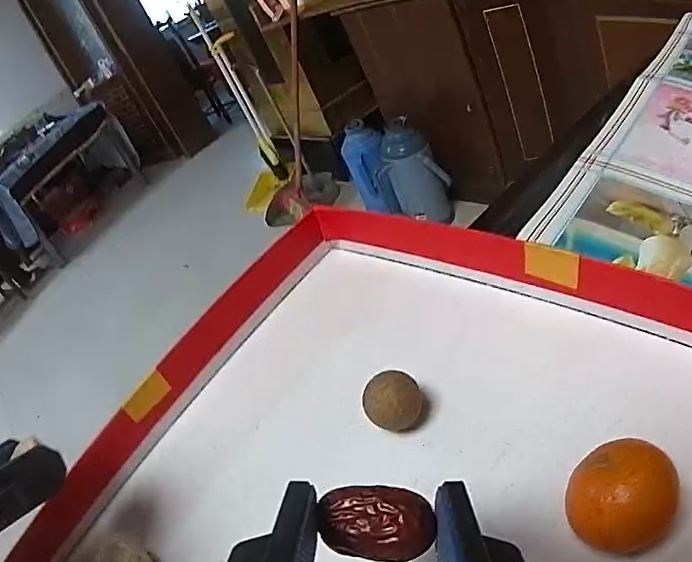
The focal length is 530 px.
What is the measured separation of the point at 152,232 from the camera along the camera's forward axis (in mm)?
2720

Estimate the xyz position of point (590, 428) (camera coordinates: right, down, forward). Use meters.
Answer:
(0.086, 0.049, 0.164)

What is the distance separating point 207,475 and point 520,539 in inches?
5.19

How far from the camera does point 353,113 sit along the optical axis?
2.085 m

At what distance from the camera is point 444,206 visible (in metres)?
1.611

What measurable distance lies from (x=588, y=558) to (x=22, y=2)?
5222mm

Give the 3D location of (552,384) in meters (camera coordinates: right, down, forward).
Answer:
(0.078, 0.037, 0.183)

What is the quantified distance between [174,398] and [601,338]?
19.3cm

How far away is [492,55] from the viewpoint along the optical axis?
129.8 centimetres

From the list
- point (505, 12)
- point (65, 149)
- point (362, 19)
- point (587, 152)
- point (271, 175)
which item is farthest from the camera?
point (65, 149)

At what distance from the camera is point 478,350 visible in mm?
207

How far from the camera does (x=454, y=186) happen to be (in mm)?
1693

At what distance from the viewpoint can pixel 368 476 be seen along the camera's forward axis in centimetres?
18.1

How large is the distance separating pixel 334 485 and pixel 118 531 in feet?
0.348

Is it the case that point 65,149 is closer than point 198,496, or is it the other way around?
point 198,496

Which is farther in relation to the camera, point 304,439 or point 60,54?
point 60,54

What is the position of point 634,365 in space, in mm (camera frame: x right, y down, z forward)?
(110, 29, 176)

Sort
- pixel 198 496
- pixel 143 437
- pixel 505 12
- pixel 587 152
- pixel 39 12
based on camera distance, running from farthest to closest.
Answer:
pixel 39 12, pixel 505 12, pixel 587 152, pixel 143 437, pixel 198 496

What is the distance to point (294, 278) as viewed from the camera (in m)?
0.281

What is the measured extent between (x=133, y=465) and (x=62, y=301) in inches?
110.75

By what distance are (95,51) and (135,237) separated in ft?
6.246

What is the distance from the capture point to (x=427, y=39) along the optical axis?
1.344 meters
